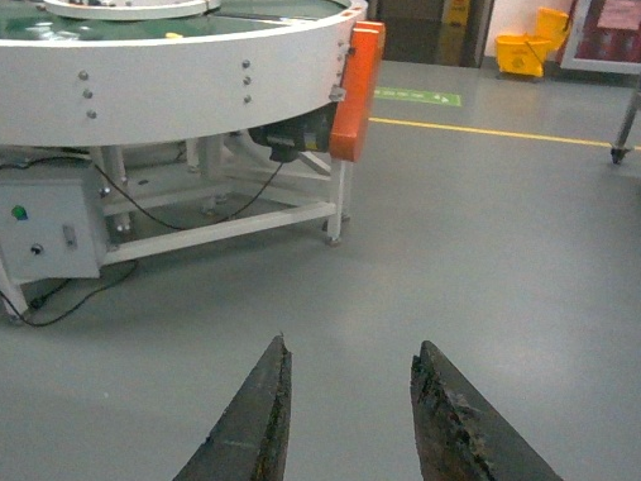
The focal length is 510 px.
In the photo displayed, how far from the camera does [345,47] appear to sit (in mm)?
1559

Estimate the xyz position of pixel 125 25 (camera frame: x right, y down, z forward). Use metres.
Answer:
(-0.596, -0.657, 1.528)

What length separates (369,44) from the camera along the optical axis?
1.568 m

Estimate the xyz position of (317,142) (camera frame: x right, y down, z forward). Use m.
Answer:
(-0.010, -0.319, 1.656)

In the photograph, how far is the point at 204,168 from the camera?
2055 millimetres

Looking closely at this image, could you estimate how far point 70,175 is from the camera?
4.432 ft

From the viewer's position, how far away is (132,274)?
1.775 m

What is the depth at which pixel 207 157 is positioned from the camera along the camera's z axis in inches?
80.14

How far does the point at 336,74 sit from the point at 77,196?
0.834 m

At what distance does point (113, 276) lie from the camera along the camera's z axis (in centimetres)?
175.5

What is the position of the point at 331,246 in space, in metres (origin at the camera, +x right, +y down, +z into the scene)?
(0.042, 0.024, 2.001)

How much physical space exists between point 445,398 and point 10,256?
5.284 ft

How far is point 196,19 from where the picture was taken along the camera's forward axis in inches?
65.75

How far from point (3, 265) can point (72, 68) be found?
2.147 feet

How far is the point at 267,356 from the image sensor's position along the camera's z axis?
10.8 cm
